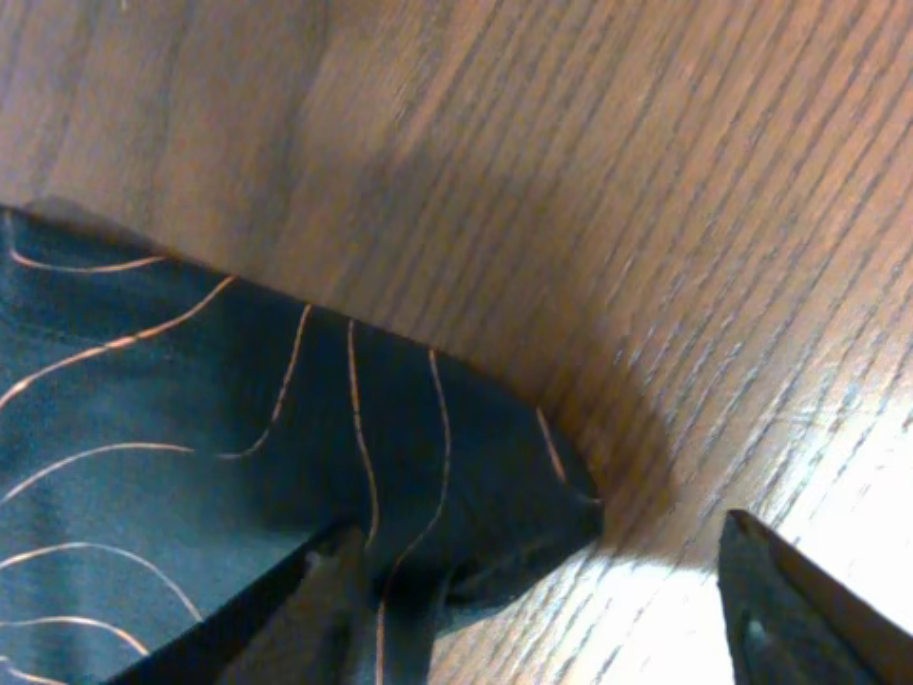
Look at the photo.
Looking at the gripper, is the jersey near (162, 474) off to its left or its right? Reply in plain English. Compared with the jaws, the jersey near (162, 474) is off to the left.
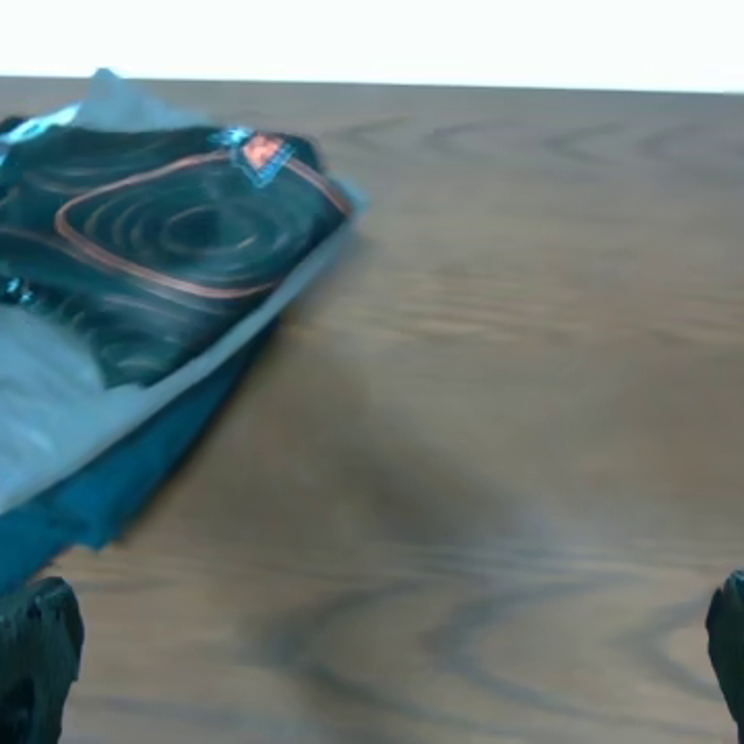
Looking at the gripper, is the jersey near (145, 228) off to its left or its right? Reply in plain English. Compared with the jaws, the jersey near (145, 228) is off to the left.
